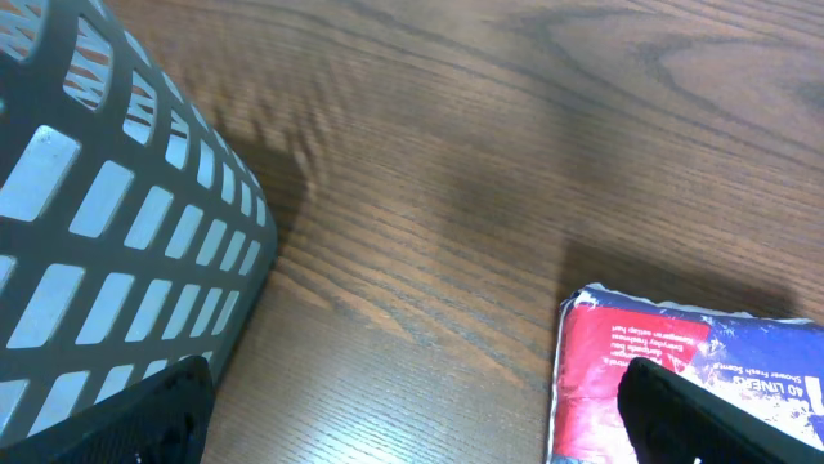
Measured sideways from the fingers, the position of the large grey plastic basket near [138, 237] is 10.1 cm to the left.
The up/down offset of the large grey plastic basket from the tool axis, in the gripper's frame, is 0.4 cm up.
Ignoring sideways offset, the large grey plastic basket is ahead of the fingertips along the gripper's axis by 6.5 cm.
